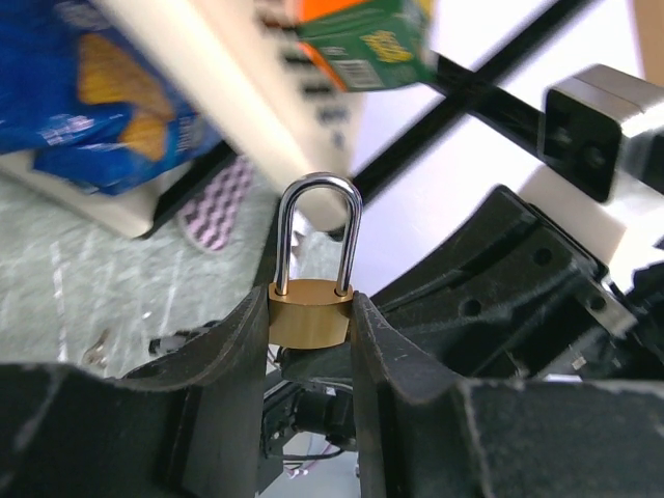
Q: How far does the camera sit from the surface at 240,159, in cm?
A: 51.8 centimeters from the camera.
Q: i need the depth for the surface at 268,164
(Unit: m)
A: Roughly 0.229 meters from the viewpoint.
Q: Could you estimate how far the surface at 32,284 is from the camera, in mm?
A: The surface at 32,284 sits about 316 millimeters away.
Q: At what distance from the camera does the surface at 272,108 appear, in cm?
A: 21.3 centimeters from the camera.
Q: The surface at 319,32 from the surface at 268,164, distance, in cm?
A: Around 8.6 centimeters.
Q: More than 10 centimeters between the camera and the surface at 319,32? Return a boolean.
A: true
